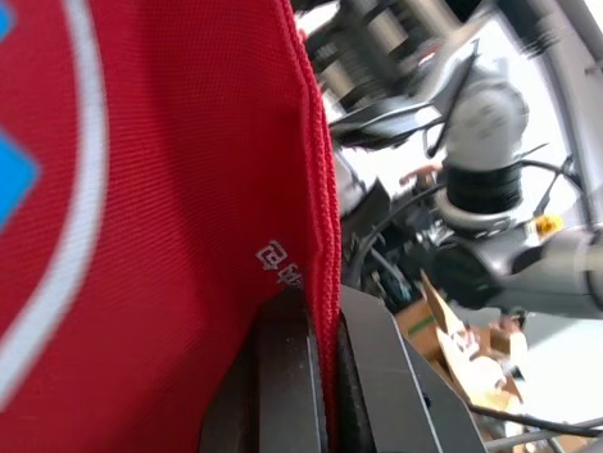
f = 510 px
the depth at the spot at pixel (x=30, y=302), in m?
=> 0.086
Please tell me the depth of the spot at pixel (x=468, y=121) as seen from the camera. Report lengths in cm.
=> 34.3
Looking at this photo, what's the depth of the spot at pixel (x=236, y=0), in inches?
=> 3.7
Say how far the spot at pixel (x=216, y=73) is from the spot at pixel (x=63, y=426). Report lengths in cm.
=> 7.1
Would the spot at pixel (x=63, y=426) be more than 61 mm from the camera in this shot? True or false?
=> true
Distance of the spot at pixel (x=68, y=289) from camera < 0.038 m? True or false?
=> false
